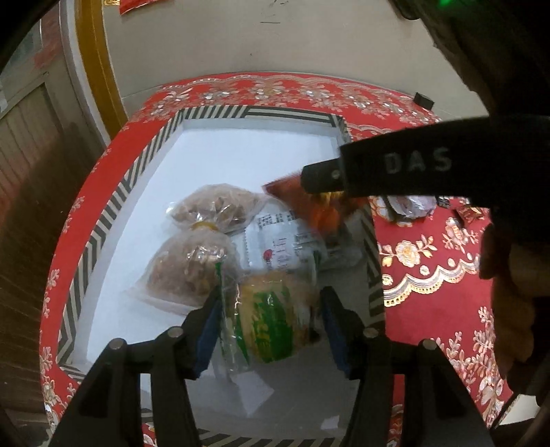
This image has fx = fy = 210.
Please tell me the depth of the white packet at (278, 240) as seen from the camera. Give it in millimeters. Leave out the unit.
154
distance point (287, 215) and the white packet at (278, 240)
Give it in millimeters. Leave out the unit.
23
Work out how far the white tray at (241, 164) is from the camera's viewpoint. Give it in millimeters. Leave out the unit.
221
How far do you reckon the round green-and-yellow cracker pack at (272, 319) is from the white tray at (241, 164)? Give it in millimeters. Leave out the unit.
177
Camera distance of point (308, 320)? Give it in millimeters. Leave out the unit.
99
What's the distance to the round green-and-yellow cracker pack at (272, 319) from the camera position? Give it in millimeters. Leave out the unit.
95
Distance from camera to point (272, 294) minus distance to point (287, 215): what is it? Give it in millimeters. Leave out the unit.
-63
